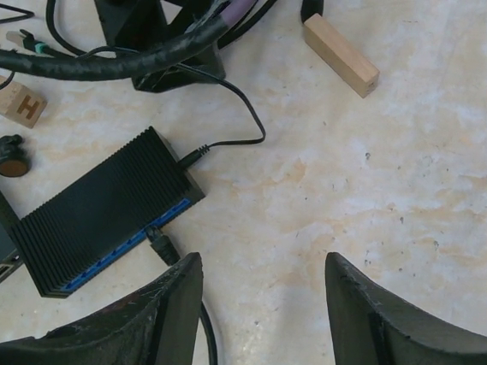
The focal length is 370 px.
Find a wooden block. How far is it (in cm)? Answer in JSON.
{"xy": [325, 40], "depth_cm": 29.3}
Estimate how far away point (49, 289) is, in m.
0.276
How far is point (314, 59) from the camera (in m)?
0.318
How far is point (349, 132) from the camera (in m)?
0.299
